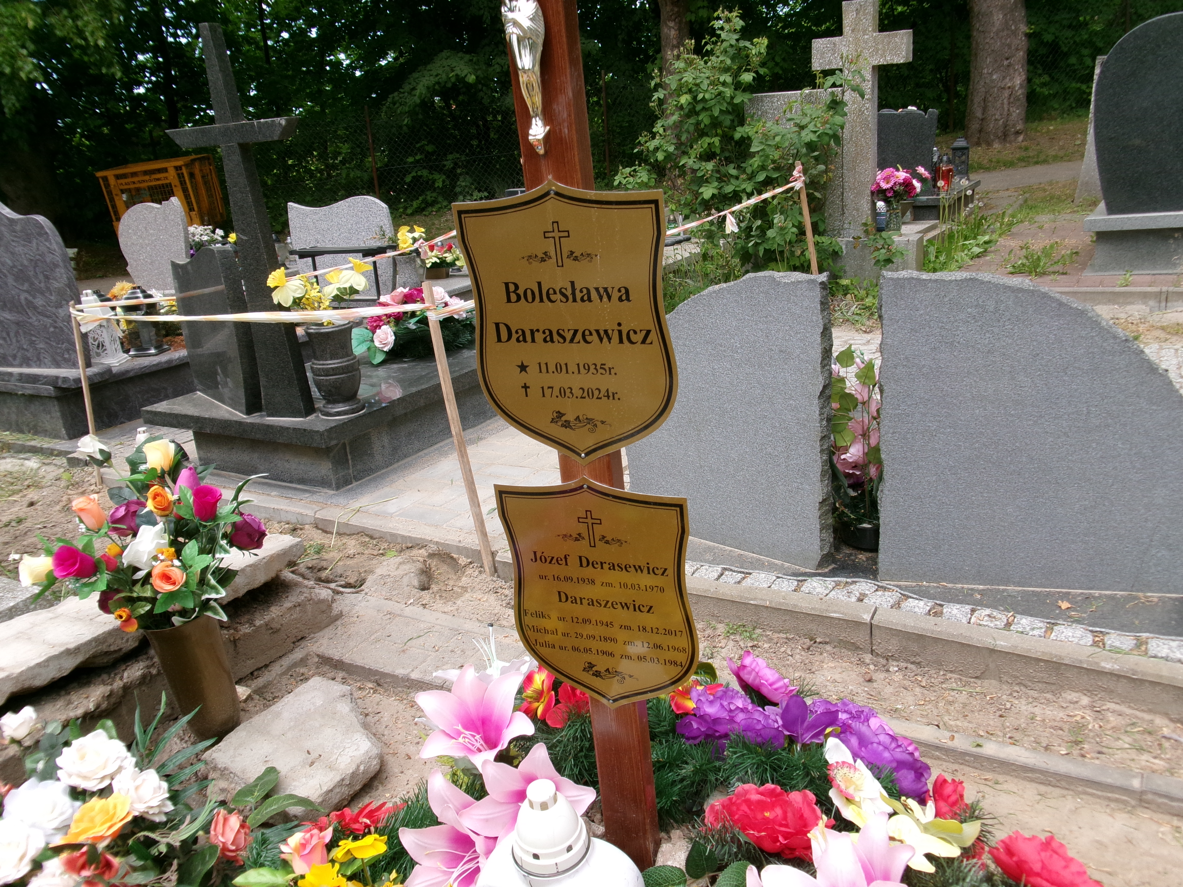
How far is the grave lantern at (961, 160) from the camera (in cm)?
780.0
